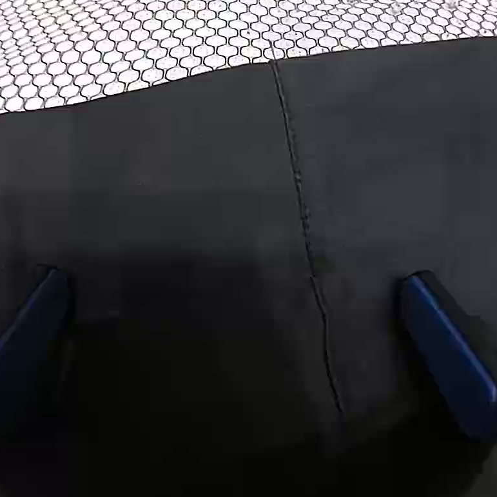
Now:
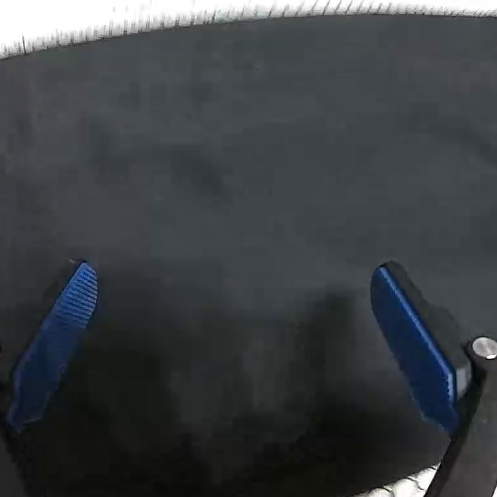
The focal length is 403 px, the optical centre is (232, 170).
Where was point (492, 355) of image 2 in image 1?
on the gripper
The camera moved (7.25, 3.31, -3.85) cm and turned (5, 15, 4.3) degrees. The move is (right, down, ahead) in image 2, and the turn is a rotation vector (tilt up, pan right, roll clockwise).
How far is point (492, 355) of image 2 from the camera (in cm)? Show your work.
Match in image 1: it moves with the camera, so can't triangulate
Estimated depth ≈ 7.0 cm
